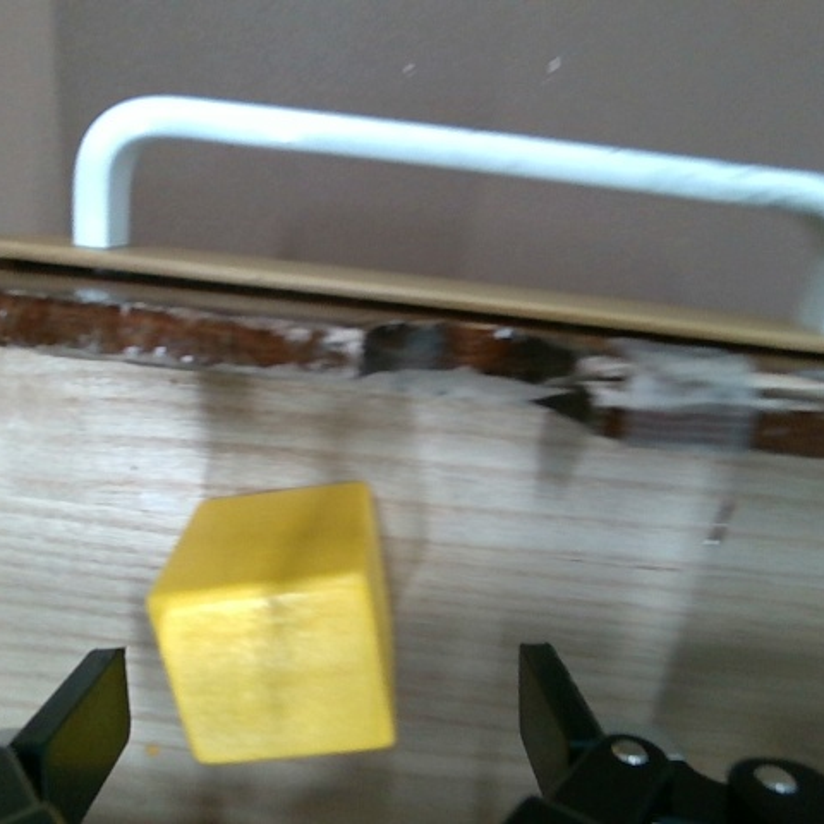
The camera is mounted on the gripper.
Alignment check: must the handle @ x=483, y=155 move left or right in the picture to be in line with the fixed gripper?
Left
Does the distance from the fingertips to the block @ x=275, y=624, in a straight line, come to more than 1.1 cm? (Y/N)
Y
In the wrist camera image, which vertical direction is the handle @ x=483, y=155 from the block @ x=275, y=624? Reply with down or up.
Up
